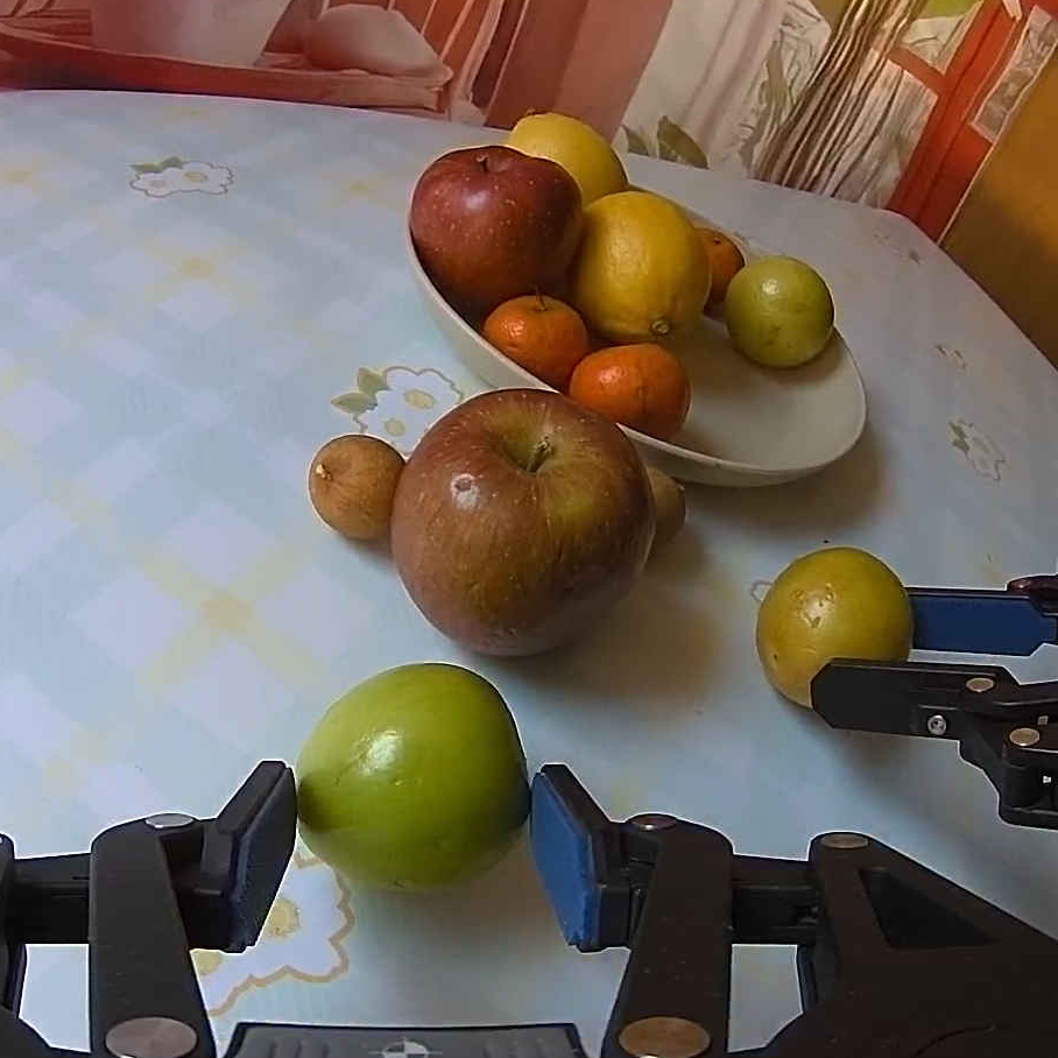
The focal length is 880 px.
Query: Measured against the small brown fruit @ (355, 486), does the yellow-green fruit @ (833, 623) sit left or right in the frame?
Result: Right.
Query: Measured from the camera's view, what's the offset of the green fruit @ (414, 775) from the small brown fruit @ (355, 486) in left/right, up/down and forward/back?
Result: 0.014m to the right, 0.057m down and 0.075m back.
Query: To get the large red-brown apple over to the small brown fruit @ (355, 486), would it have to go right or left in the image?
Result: Left.
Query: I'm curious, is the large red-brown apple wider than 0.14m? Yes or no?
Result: No.
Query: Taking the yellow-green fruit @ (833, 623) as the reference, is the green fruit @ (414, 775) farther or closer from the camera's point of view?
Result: Closer.
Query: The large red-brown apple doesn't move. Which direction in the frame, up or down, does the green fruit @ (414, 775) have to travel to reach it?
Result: Up.
